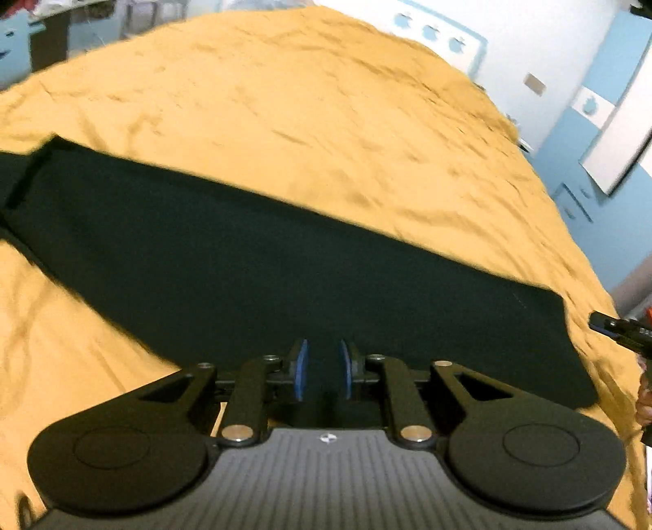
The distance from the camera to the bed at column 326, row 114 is 0.527 m.
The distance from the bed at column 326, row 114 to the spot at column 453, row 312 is 0.439 m.
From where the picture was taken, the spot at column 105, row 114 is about 0.322 m away.
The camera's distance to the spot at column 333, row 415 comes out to 0.170 m.
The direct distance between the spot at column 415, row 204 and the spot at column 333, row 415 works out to 0.318 m.
